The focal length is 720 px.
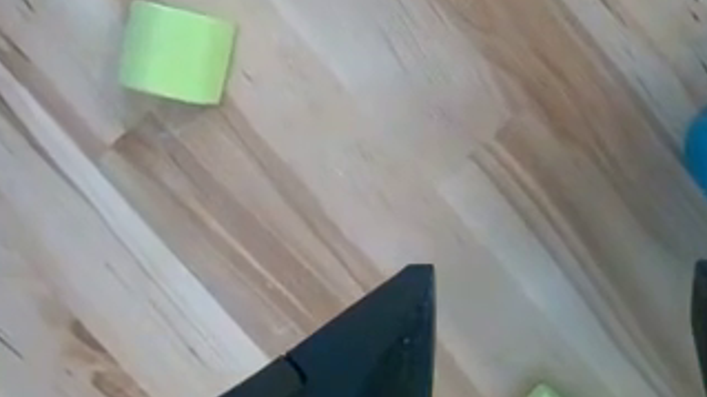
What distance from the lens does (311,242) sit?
273 mm

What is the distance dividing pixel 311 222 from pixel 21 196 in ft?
0.355

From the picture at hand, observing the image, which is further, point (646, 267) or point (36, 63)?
point (36, 63)

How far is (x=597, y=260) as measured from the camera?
25.2cm

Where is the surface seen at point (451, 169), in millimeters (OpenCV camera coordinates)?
(36, -10, 259)

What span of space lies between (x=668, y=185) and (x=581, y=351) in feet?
0.227

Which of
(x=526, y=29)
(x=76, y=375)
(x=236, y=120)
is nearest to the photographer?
(x=526, y=29)

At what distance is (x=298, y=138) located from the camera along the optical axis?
0.269m

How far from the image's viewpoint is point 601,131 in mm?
246

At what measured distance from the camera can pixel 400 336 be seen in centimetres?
8.3

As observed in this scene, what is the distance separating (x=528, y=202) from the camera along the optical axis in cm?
25.4

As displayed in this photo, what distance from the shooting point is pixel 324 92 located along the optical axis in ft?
0.870

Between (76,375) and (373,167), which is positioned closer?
(373,167)

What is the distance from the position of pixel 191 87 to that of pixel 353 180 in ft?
0.208

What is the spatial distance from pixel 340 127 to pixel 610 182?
100mm

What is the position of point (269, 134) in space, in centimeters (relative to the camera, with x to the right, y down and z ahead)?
(-2.9, -2.4, 27.1)

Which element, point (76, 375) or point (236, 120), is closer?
point (236, 120)

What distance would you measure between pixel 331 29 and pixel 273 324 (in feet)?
0.363

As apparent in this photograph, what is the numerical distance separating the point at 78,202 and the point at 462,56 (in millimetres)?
151

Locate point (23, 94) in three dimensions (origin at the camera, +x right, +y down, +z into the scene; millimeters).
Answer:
(-117, -39, 289)

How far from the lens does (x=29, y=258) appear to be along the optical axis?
29.6 centimetres

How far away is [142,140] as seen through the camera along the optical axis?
28.2 cm

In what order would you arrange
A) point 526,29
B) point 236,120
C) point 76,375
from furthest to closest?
point 76,375
point 236,120
point 526,29
